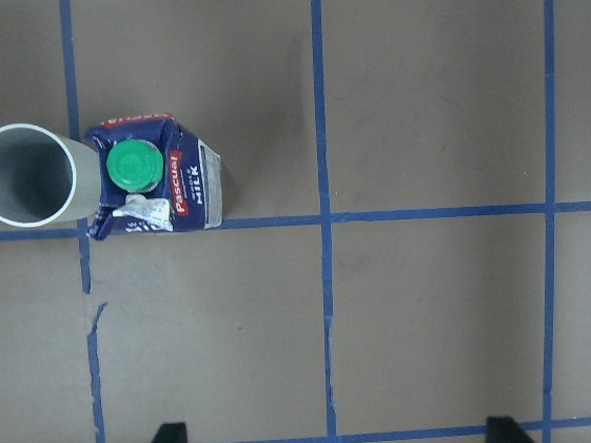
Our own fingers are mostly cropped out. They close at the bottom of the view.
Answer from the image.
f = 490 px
State the lateral offset of the cup at pixel (x=32, y=176) with respect to the gripper tips. Answer in centimetres. -> Left: 27.2 centimetres
Report the cup at pixel (x=32, y=176)'s offset above or below the gripper's aim line in the tool frame. Answer in centimetres. -> Up: 9.7 centimetres
How far must you still advance to be level with the cup at pixel (x=32, y=176)? Answer in centimetres. -> About 32.9 centimetres
